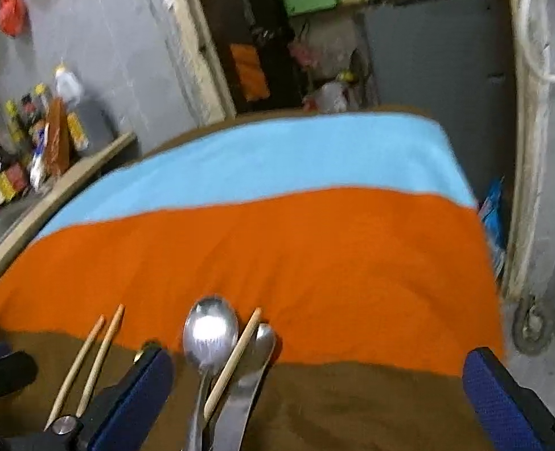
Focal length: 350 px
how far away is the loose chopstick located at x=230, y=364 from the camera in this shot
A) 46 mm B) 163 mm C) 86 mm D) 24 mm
B) 163 mm
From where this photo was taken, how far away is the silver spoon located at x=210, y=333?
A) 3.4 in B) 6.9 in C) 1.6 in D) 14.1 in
B) 6.9 in
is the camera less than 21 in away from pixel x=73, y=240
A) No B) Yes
B) Yes
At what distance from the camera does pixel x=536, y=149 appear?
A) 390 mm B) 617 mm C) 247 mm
B) 617 mm
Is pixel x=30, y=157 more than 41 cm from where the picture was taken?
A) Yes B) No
A) Yes
